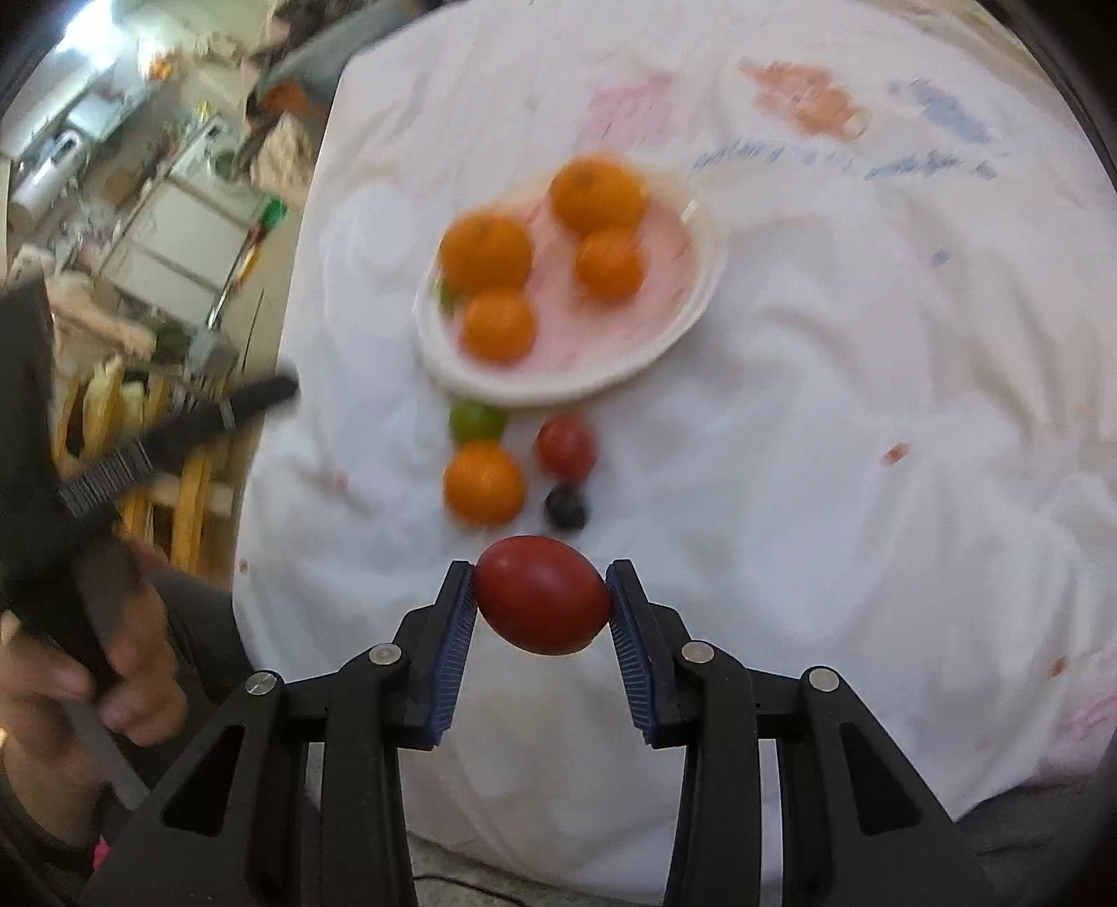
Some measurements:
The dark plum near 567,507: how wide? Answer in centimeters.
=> About 2.1 cm
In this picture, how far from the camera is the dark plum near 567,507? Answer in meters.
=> About 0.206 m
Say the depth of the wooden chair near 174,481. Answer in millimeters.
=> About 1153 mm
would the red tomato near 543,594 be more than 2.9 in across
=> No
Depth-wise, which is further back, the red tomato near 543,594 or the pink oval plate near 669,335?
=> The pink oval plate
